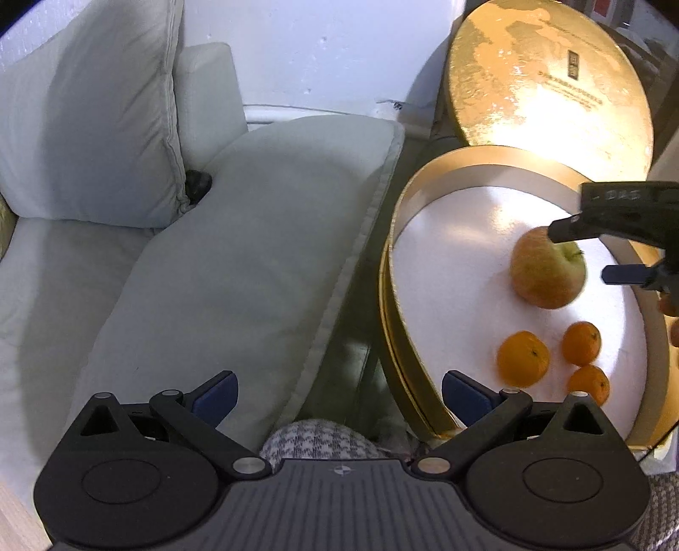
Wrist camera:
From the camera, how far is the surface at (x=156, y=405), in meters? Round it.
0.08 m
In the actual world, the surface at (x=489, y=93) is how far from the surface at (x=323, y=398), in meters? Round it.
0.40 m
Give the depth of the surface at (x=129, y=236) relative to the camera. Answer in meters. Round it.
0.40 m
